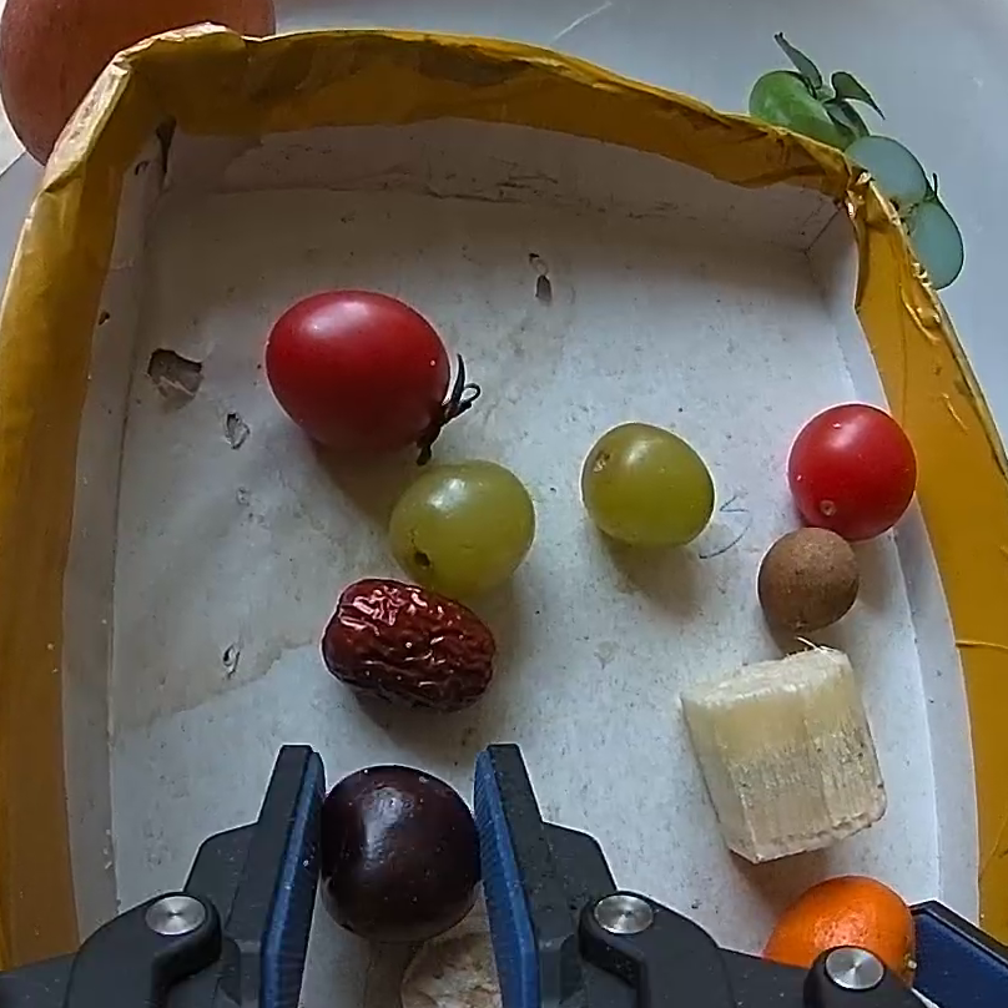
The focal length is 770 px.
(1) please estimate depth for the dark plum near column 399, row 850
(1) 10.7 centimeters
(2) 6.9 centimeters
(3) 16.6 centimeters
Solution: 1
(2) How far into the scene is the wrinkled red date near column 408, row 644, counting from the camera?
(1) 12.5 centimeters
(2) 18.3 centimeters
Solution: 1
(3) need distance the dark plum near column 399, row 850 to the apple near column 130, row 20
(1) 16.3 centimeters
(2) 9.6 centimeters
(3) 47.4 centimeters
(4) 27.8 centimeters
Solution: 1
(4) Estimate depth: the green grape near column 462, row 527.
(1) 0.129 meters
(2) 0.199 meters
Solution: 1
